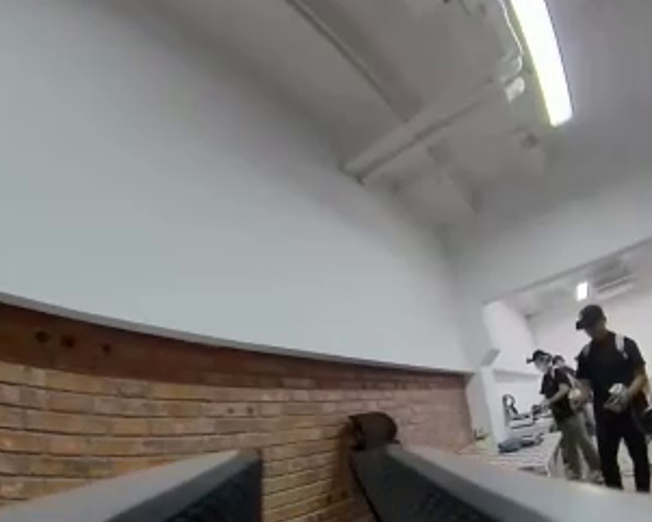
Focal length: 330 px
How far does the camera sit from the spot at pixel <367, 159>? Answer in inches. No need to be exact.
About 83 inches from the camera.
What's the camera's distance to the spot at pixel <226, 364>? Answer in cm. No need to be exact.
112 centimeters, roughly.
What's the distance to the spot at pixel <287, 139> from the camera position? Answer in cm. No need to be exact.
177 centimeters, roughly.
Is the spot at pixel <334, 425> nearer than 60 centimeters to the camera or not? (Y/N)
N
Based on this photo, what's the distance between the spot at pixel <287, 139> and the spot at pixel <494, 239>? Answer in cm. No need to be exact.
Around 226 centimeters.
